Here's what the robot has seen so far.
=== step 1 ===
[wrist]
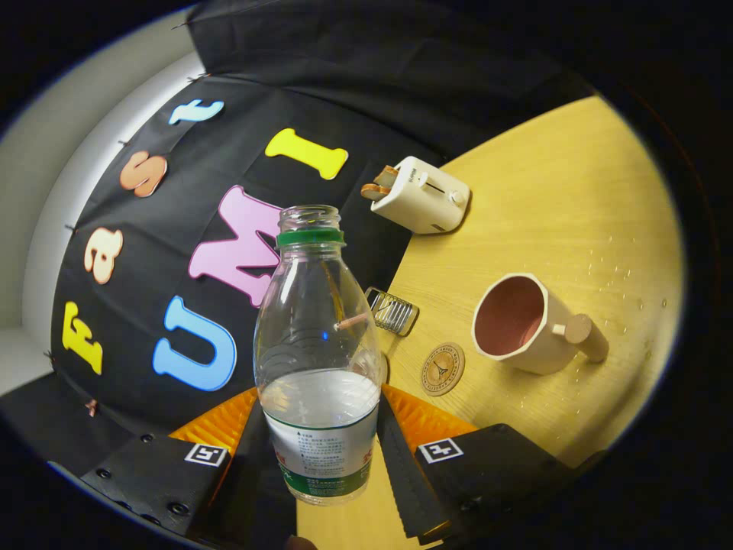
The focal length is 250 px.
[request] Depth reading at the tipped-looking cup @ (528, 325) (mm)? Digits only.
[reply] 214
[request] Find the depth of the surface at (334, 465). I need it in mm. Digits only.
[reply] 89
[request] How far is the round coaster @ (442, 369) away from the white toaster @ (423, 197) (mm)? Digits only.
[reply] 357
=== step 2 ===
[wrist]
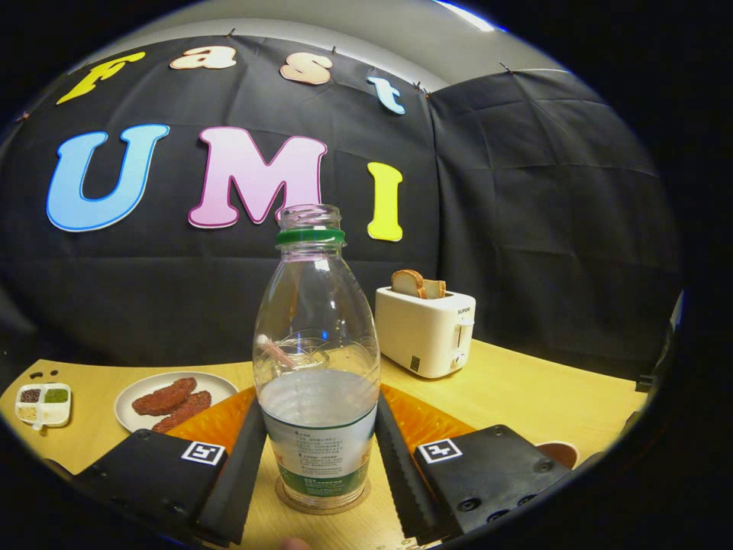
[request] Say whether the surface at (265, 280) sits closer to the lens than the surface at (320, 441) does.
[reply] No.
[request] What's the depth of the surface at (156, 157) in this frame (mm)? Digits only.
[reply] 338
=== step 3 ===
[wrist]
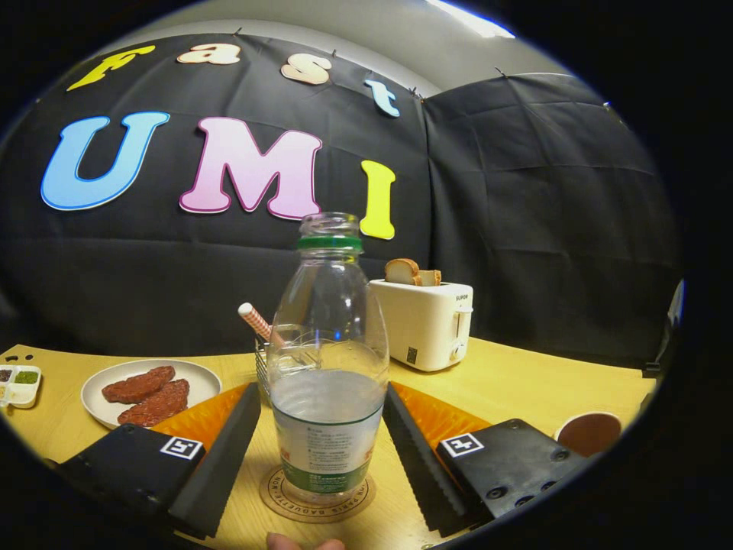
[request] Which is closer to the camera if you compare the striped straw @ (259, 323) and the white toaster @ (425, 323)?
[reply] striped straw
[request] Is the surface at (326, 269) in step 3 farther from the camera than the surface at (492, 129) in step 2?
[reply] No.
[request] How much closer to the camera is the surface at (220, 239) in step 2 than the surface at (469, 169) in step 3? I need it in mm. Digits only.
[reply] 514
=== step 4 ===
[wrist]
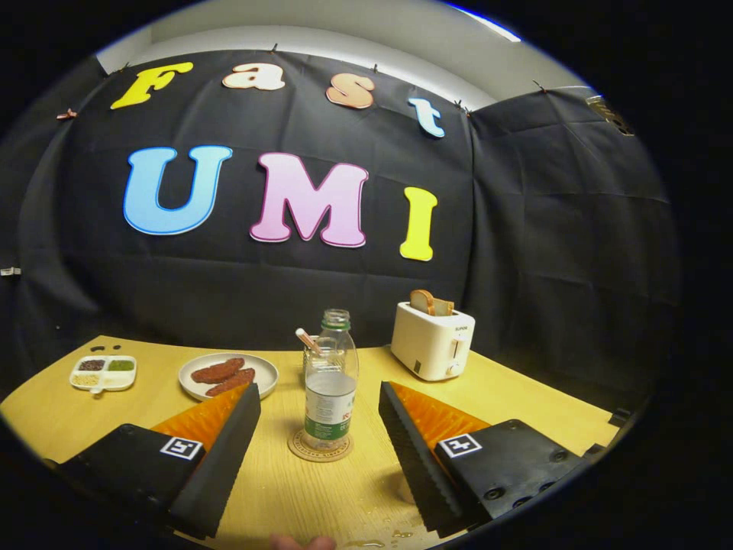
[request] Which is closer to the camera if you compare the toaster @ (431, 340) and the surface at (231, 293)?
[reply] toaster @ (431, 340)
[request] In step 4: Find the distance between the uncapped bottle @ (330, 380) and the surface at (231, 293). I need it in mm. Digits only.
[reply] 470
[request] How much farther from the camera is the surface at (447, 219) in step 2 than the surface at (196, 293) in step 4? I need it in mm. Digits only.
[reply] 481
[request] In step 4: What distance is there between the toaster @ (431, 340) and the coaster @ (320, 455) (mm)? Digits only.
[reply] 345
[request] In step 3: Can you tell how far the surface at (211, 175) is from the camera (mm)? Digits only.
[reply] 424
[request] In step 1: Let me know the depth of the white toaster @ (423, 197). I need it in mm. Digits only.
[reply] 466
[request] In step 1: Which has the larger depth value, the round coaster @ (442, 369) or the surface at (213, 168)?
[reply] surface at (213, 168)
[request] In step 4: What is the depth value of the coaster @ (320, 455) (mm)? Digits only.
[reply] 231
